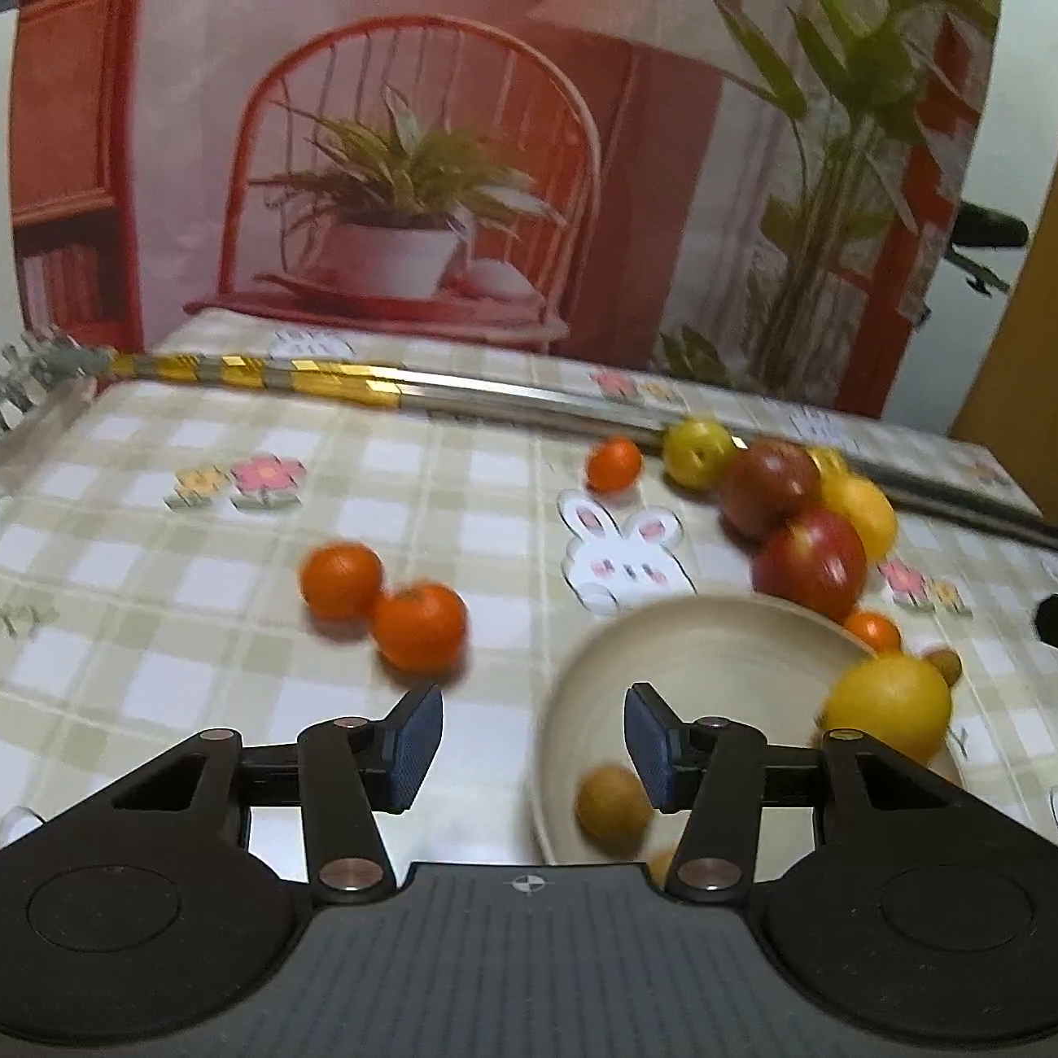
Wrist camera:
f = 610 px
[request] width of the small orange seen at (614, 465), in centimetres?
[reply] 3.3 centimetres
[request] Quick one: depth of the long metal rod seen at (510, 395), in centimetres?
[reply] 40.4 centimetres
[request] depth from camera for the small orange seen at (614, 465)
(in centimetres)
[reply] 35.5 centimetres
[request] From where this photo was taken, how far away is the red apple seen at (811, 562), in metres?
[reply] 0.279 metres
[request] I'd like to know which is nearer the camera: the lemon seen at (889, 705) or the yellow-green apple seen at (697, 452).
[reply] the lemon
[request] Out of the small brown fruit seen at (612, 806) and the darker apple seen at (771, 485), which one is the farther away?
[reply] the darker apple
